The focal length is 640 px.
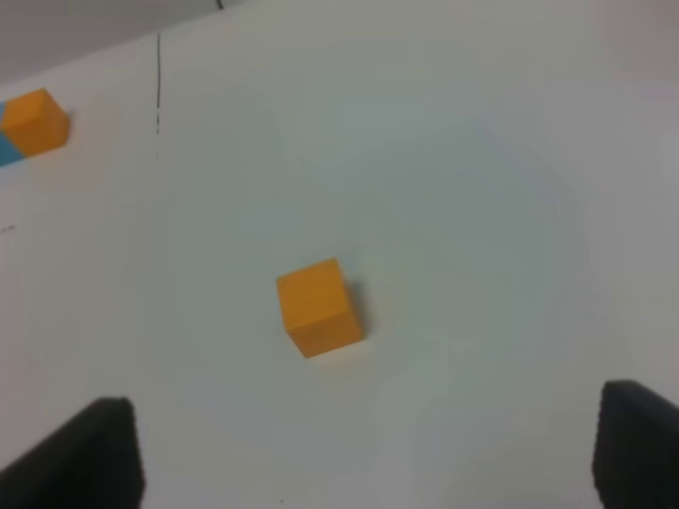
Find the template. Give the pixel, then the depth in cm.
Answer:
(35, 122), 57.4 cm

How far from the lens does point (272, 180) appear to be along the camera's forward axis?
20.45 inches

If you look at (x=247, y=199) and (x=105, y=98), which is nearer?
(x=247, y=199)

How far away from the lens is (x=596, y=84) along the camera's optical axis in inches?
19.97

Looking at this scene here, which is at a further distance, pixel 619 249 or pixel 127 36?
pixel 127 36

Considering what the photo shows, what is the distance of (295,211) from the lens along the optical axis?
0.49 m

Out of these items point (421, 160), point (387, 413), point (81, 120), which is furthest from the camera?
point (81, 120)

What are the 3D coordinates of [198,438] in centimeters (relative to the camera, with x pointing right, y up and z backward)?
(-8.6, -11.1, -39.3)

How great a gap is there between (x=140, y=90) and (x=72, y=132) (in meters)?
0.07

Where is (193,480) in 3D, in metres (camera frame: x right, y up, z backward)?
(-0.086, -0.130, -0.377)

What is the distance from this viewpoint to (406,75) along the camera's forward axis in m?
0.57

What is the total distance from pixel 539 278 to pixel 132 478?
33.7 centimetres

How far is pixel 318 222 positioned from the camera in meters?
0.48

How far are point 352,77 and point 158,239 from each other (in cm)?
22.5

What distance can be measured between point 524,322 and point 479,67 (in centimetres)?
25.6

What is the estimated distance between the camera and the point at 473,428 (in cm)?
36.1

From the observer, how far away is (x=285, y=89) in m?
0.59

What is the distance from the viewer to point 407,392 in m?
0.38
